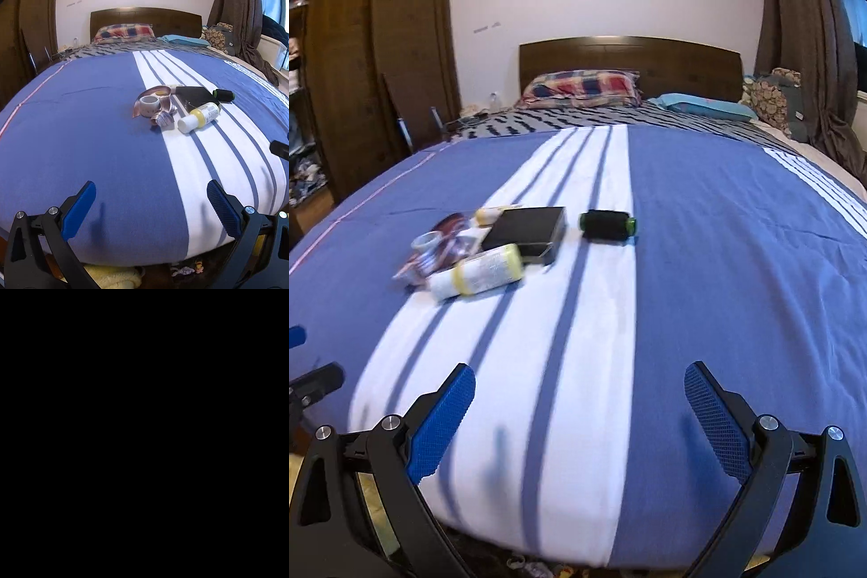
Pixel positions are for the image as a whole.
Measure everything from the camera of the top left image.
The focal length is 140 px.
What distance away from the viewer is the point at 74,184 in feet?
0.476

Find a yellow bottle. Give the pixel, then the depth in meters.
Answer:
(200,117), 0.197 meters

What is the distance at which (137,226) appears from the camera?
0.121 m

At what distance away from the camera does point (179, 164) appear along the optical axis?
162 millimetres

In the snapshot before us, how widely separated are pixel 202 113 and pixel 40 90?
50.0 centimetres

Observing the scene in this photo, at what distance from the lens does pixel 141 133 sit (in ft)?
0.655

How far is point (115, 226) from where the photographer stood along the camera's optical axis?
12.1 centimetres

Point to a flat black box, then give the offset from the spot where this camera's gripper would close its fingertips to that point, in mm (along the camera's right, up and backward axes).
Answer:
(193, 94), offset (89, 133, -117)

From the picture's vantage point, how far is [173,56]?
22.81 inches

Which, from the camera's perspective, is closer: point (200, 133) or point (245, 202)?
point (245, 202)

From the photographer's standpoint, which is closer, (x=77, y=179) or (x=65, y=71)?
(x=77, y=179)

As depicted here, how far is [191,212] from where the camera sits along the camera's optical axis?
12.6 cm

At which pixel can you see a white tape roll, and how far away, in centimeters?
(149,103), 21.1 centimeters

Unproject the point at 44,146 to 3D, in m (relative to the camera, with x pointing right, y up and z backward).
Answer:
(-0.165, -0.003, -0.182)

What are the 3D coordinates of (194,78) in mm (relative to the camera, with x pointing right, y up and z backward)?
(148, 202, -364)

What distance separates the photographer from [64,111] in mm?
246

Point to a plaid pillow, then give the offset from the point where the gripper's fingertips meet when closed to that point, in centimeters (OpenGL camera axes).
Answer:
(125,33), offset (-22.3, 116.9, -92.7)

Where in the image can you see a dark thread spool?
(223, 95)

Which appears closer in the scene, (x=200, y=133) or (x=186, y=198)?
(x=186, y=198)

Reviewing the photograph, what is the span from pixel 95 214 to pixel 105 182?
0.039m

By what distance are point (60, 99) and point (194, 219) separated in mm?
367

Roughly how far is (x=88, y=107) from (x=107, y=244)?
0.236m

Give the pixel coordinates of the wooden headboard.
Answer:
(145,15)
